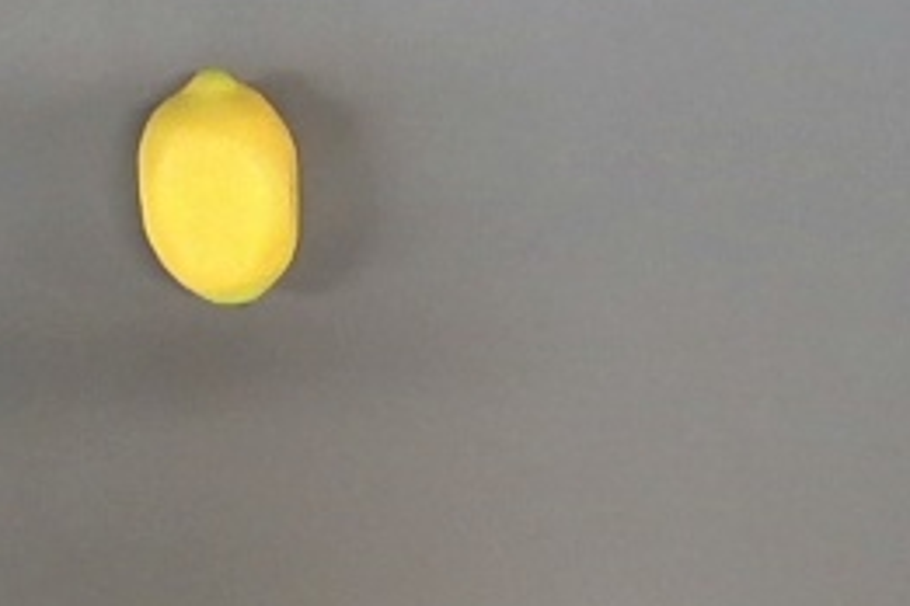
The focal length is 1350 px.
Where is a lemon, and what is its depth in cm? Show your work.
Location: (217, 154)
Edge pixels: (208, 70), (228, 303)
Apparent size = √((228 - 208)² + (303 - 70)²) = 234 px
Physical size ≈ 8.9 cm
Depth = focal length × physical size / apparent size = 1350 × 8.9 / 234 = 51.3 cm
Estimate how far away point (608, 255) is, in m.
0.562
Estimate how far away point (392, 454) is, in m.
0.584
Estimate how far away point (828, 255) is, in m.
0.561
